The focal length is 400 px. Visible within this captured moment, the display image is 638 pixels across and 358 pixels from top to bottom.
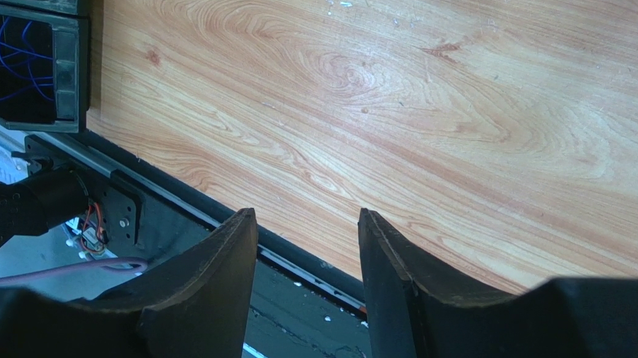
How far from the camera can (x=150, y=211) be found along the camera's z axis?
1.454ft

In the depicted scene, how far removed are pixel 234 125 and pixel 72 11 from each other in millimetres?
177

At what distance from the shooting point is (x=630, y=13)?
0.693ft

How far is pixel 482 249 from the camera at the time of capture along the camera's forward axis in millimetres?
294

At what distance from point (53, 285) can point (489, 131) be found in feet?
2.181

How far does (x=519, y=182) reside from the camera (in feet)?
0.874

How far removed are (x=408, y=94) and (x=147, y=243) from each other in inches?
13.91

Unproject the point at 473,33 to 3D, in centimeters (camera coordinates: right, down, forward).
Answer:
(9.6, -9.1, 24.6)

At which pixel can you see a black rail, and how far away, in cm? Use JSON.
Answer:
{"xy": [196, 217], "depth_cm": 42.3}

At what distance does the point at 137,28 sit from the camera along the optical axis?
36.2 centimetres

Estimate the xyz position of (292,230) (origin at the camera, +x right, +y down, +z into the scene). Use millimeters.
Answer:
(-25, 48, 367)

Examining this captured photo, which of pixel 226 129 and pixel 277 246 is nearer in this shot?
pixel 226 129

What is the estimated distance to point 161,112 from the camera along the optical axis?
38.6 cm

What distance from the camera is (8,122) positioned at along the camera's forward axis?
0.374 metres

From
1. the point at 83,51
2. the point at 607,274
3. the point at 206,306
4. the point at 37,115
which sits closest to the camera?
the point at 206,306

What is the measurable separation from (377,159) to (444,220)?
68 millimetres

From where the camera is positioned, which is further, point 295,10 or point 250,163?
point 250,163

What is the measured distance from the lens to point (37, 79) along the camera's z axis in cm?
41.9
